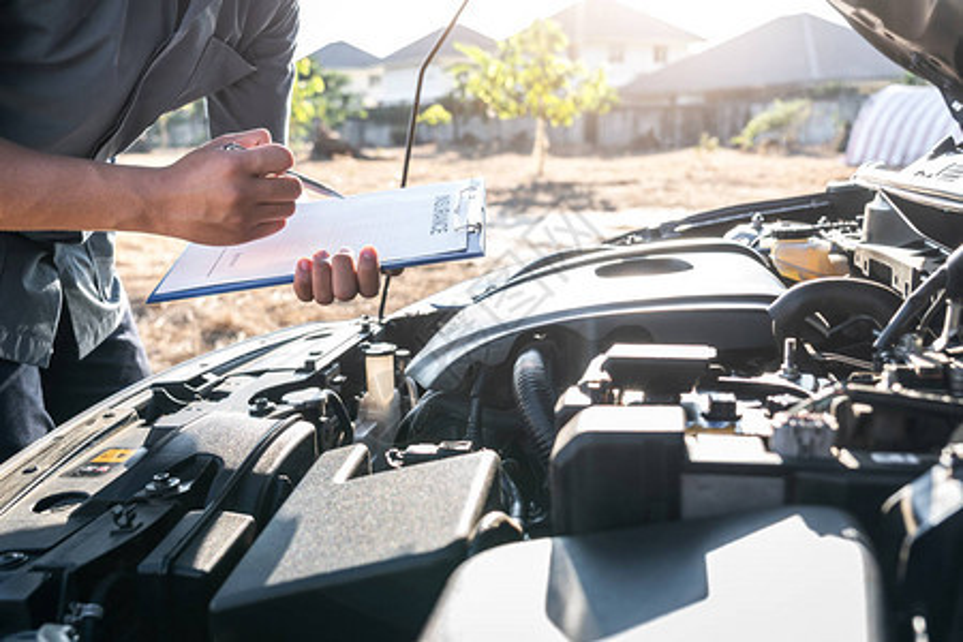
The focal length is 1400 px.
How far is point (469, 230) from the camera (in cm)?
116.5
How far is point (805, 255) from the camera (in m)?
1.244
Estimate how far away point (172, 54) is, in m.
1.254
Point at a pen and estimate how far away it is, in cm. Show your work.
Location: (298, 176)
Edges: (227, 144), (343, 197)
Size in the image = sqrt((343 - 227)^2 + (197 - 144)^2) = 128 px
Actual size: about 11.3 cm
Depth = focal length * actual size / size in the image = 1400 * 11.3 / 128 = 123.6 cm
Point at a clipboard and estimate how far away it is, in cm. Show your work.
Location: (337, 230)
Edges: (148, 298), (482, 208)
Size in the image = sqrt((482 - 148)^2 + (298 - 208)^2) = 346 px
Actual size: about 29.6 cm
Depth = focal length * actual size / size in the image = 1400 * 29.6 / 346 = 119.8 cm
